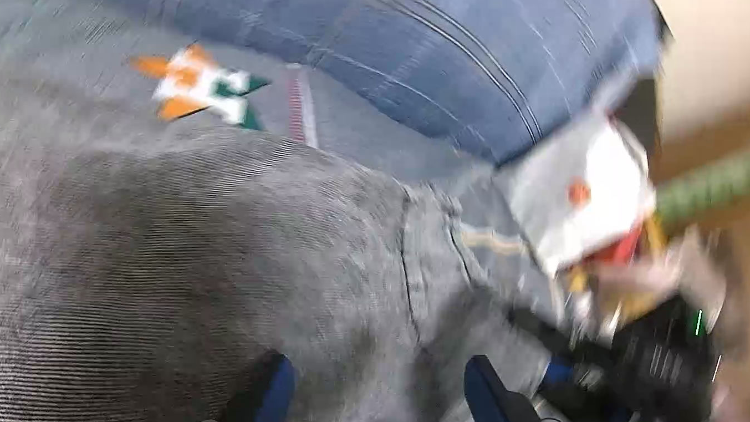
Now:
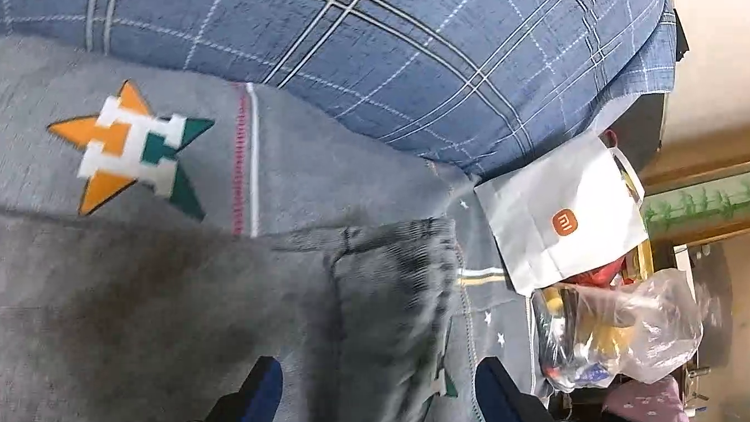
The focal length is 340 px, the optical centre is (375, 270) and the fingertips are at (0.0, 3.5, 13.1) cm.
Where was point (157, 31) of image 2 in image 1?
[218, 7]
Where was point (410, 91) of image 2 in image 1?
[429, 72]
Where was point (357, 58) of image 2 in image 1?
[384, 40]
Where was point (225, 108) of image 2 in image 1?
[280, 75]
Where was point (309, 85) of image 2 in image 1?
[344, 66]
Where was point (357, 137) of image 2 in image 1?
[386, 117]
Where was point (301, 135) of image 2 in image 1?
[343, 104]
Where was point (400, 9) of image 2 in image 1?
out of view
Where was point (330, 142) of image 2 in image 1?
[366, 113]
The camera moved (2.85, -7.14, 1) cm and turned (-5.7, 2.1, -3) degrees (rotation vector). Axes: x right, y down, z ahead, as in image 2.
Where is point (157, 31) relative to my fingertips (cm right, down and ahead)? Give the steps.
Same point in image 1: (218, 7)
Lens distortion: too large to triangulate
Depth by eye ~ 15.1 cm
Right of the camera ~ -14.9 cm
Down from the camera ~ -16.3 cm
Offset = (right, down, depth) - fingertips = (-14.9, -16.3, 15.1) - (0.0, 3.5, 13.1) = (-14.9, -19.8, 2.0) cm
Between the fingers? no
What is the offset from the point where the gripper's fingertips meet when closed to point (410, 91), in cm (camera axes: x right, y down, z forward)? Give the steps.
Same point in image 1: (429, 72)
Lens distortion: too large to triangulate
Depth by eye ~ 29.0 cm
Right of the camera ~ 3.3 cm
Down from the camera ~ -17.0 cm
Offset = (right, down, depth) - fingertips = (3.3, -17.0, 29.0) - (0.0, 3.5, 13.1) = (3.3, -20.5, 15.9) cm
Between the fingers? no
